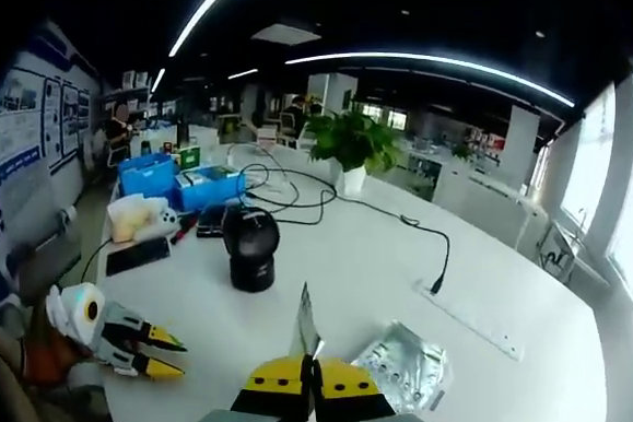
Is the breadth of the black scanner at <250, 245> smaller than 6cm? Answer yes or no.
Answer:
No.
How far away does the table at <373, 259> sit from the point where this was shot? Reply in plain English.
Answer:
The depth is 51.7cm.
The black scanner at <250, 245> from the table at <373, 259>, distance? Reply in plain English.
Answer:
Straight line: 28.6cm.
